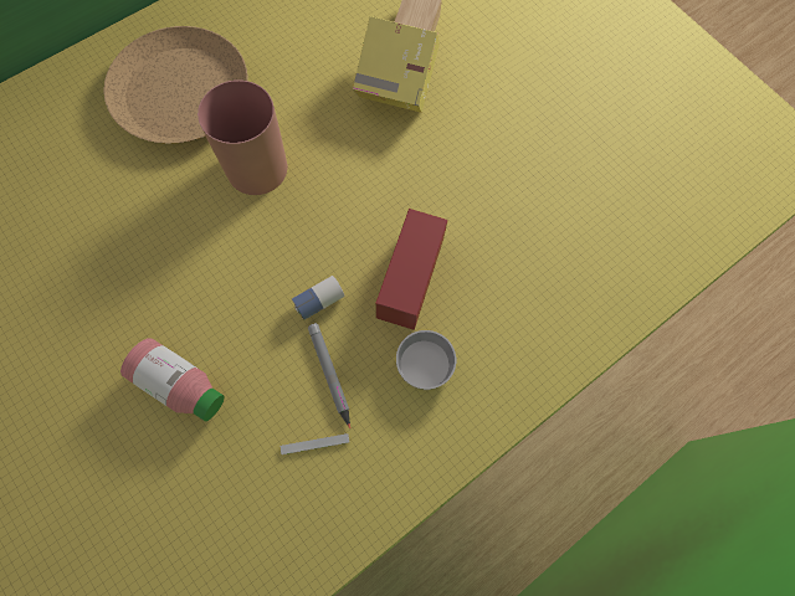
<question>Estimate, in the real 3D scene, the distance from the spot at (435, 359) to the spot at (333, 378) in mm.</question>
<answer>107</answer>
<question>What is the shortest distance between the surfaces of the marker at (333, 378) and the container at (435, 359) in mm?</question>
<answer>60</answer>
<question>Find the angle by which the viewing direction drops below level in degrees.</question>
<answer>71</answer>
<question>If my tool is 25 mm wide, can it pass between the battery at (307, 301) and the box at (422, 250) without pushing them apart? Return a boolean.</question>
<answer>True</answer>
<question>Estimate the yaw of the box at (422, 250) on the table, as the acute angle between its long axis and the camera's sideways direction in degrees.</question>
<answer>72</answer>
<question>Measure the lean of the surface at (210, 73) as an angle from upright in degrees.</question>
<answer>90</answer>
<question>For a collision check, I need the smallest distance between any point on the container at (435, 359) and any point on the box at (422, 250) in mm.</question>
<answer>8</answer>
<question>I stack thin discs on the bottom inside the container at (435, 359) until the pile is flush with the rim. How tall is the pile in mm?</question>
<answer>23</answer>
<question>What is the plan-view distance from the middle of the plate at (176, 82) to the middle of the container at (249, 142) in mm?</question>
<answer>141</answer>
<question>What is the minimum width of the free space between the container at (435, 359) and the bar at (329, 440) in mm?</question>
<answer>77</answer>
